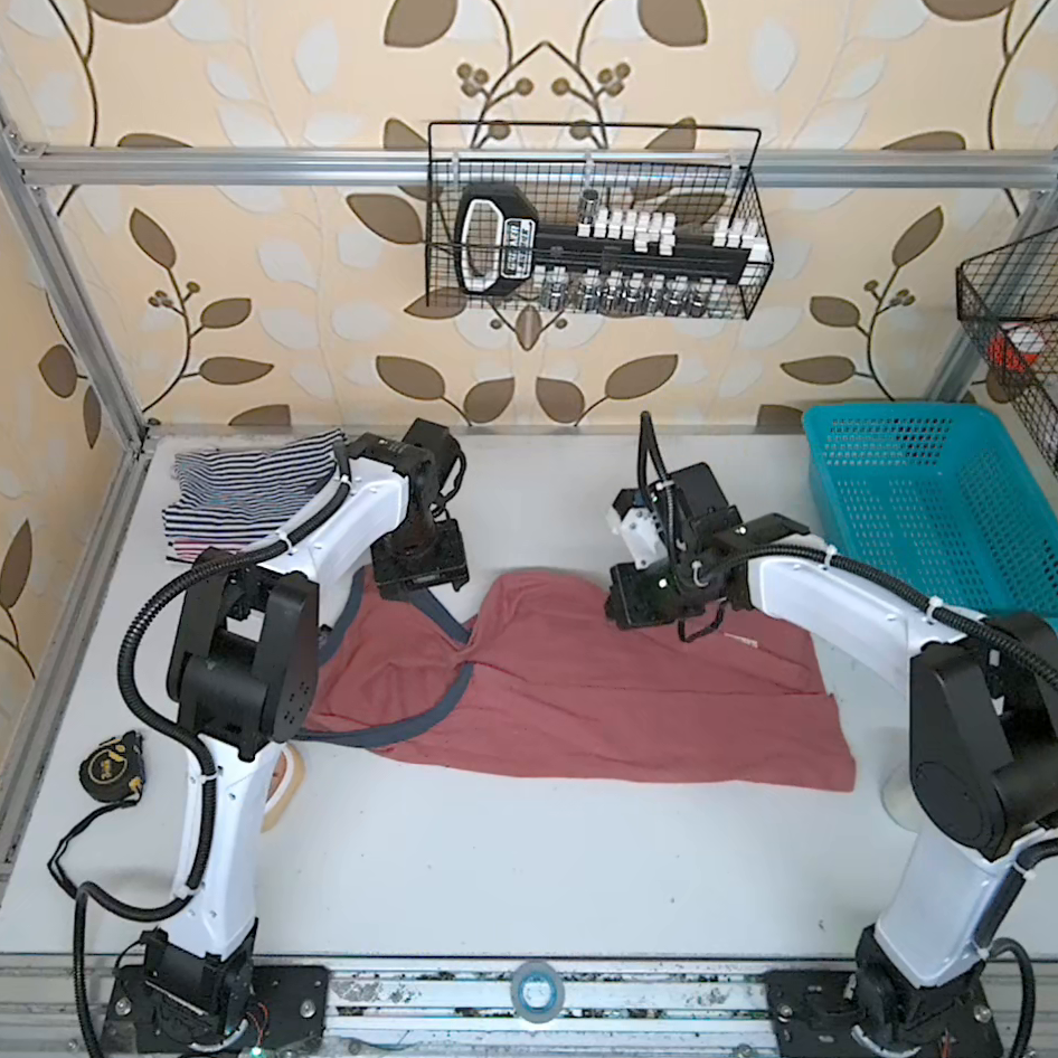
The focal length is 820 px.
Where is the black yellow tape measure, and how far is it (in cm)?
(115, 770), 87.5 cm
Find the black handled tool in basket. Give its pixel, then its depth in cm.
(499, 239), 84.7 cm
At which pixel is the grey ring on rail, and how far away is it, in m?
(537, 990), 0.766 m
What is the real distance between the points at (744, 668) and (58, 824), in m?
0.780
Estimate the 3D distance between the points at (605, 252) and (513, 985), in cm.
72.1
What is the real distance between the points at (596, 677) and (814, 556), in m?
0.393
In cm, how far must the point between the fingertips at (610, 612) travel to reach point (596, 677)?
8.4
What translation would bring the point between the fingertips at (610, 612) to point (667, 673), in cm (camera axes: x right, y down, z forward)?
7.2, 7.6, 2.9
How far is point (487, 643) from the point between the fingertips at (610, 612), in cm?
15.3
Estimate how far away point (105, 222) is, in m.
1.011
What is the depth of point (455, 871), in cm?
84.6
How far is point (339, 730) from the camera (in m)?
0.919
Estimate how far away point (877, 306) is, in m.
1.098
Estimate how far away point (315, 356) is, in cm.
115.7
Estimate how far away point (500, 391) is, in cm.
121.4
